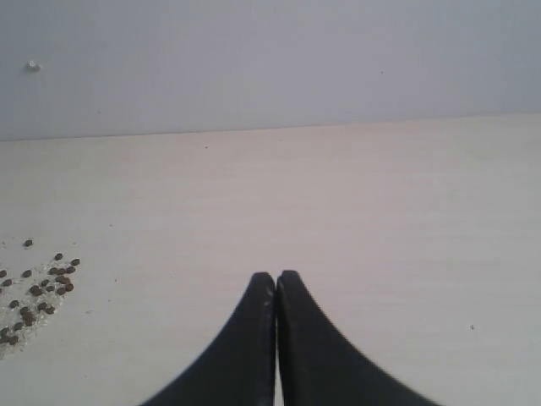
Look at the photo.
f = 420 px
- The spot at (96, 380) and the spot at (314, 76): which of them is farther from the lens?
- The spot at (314, 76) is farther.
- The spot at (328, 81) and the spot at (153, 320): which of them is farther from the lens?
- The spot at (328, 81) is farther.
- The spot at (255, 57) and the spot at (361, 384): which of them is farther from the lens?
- The spot at (255, 57) is farther.
